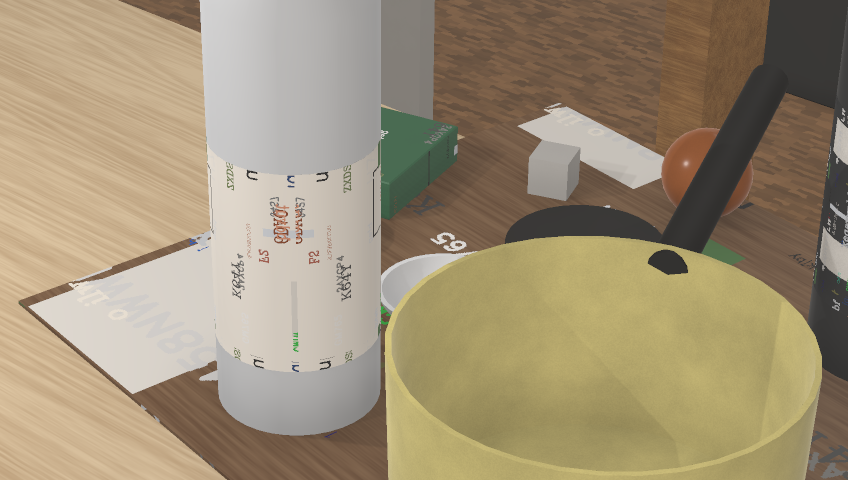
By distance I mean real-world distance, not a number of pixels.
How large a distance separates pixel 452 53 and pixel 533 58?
0.491 feet

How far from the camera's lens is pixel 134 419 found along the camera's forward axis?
1.070 meters

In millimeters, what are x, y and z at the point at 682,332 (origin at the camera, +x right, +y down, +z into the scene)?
(131, 47, 1018)

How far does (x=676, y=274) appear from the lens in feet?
3.298

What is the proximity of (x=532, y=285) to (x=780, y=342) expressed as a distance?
13.0 centimetres

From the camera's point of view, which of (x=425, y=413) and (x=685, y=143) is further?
(x=685, y=143)

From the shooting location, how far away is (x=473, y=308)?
1006 millimetres

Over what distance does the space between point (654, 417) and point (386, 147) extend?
0.313 meters

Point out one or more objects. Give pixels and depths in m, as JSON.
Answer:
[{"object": "pot", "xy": [608, 351], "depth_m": 1.038}]

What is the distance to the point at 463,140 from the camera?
1.350 metres

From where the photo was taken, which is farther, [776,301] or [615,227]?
[615,227]

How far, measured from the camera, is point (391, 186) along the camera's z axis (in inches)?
48.99

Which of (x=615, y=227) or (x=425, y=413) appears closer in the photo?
(x=425, y=413)

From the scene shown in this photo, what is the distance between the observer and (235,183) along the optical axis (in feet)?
3.251

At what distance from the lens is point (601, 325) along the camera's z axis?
1032 mm

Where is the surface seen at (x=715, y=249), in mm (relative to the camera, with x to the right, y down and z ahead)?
(178, 6, 1228)

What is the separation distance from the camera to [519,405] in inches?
41.31

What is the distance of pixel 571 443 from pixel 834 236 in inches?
7.18
